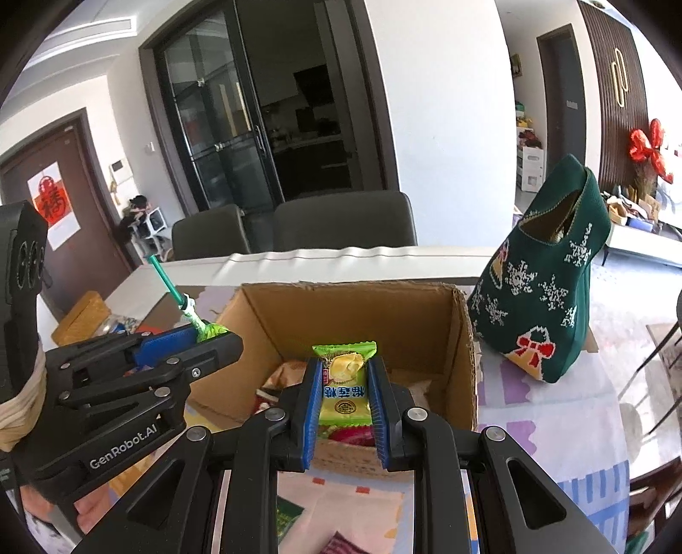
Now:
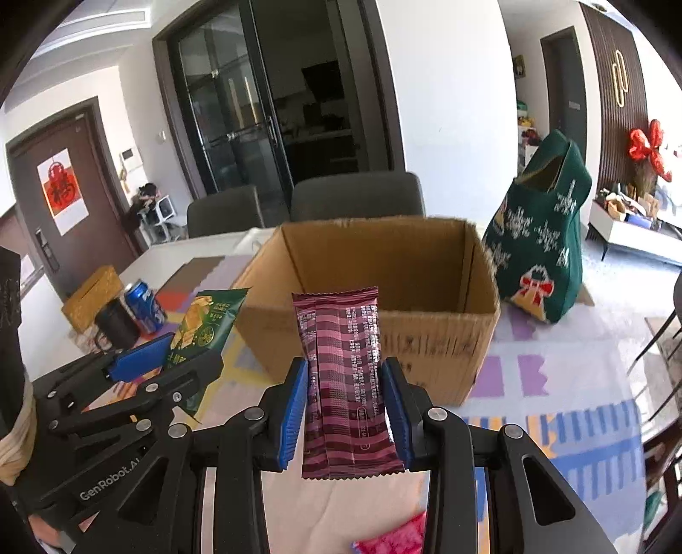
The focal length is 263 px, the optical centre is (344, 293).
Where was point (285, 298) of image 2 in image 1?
[253, 361]
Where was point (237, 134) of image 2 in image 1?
[225, 144]
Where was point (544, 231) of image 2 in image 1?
[549, 288]
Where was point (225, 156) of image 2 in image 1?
[215, 166]
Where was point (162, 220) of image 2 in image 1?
[153, 233]
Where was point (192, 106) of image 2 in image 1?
[180, 116]
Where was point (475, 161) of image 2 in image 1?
[472, 169]
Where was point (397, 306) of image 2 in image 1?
hidden
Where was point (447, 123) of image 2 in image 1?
[442, 129]
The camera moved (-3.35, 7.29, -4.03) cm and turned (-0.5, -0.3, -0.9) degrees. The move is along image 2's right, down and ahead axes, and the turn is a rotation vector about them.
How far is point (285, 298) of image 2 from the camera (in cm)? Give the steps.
Same point in image 1: (253, 361)
Lens distortion: too large to triangulate
Depth by eye ≈ 34.2 cm
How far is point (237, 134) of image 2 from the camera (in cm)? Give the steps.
Same point in image 1: (225, 144)
Lens distortion: too large to triangulate
Depth by eye ≈ 141.7 cm
